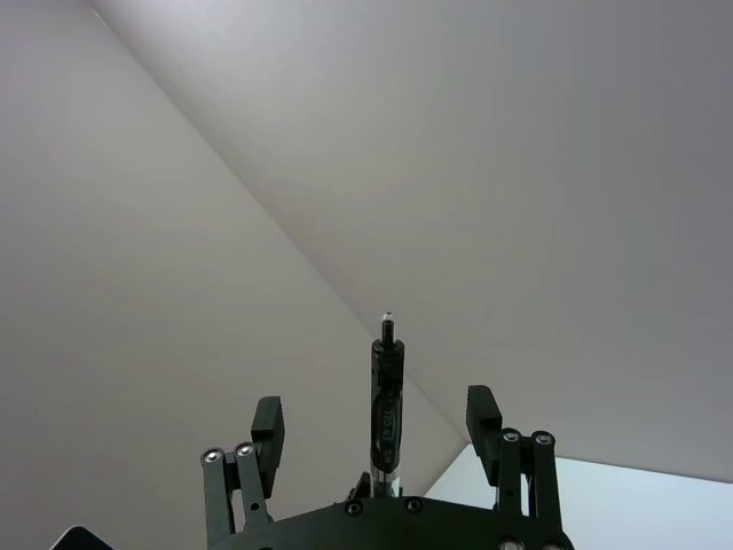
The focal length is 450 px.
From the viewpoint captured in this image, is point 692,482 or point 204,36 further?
point 204,36

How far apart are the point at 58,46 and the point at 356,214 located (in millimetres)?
718

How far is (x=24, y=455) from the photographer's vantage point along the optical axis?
2.138ft

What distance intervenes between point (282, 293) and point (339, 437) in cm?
28.3

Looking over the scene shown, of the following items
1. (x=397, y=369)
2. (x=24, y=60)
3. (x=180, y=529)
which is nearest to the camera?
(x=397, y=369)

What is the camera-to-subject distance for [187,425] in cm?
73.6

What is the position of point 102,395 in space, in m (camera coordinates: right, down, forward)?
(-0.413, 0.190, 0.707)

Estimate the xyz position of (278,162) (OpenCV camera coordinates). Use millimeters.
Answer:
(-131, -174, 693)

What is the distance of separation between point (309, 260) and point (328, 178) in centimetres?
30.7

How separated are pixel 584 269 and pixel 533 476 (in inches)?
10.71

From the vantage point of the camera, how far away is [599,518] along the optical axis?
47.2cm

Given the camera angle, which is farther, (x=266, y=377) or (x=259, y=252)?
(x=259, y=252)

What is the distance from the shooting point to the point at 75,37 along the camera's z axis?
34.38 inches

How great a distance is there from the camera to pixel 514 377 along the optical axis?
22.64 inches

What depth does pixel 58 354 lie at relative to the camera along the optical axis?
704 mm

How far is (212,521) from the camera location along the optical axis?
124 millimetres

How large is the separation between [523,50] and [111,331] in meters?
0.727

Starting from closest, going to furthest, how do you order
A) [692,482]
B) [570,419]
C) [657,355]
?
[657,355] < [692,482] < [570,419]

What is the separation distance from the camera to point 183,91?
0.820 metres

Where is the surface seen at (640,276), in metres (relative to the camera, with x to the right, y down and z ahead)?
(0.208, 0.001, 0.336)

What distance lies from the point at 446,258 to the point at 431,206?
0.072 metres

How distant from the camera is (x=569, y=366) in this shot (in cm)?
47.2

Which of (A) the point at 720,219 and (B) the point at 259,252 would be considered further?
(B) the point at 259,252
